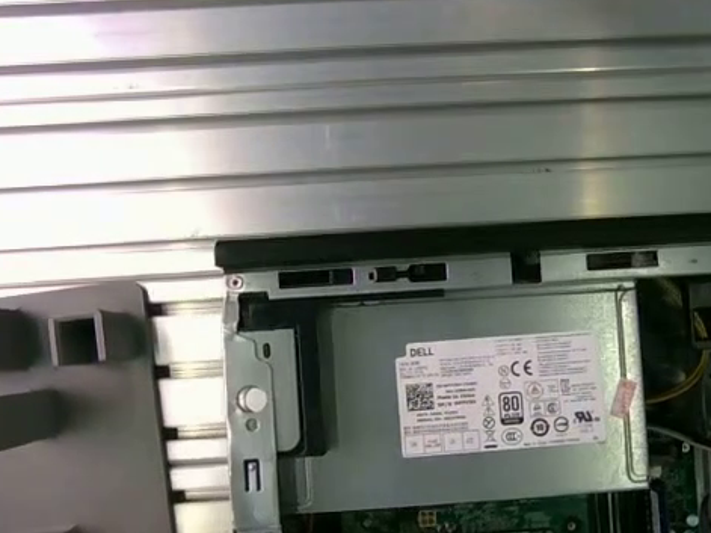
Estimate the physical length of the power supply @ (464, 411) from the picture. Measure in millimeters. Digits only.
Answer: 118
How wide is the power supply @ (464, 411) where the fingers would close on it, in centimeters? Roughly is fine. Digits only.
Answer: 8
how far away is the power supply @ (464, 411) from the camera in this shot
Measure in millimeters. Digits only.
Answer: 225
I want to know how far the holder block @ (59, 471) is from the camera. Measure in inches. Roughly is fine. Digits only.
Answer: 15
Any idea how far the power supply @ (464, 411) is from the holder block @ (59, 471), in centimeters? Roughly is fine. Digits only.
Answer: 28
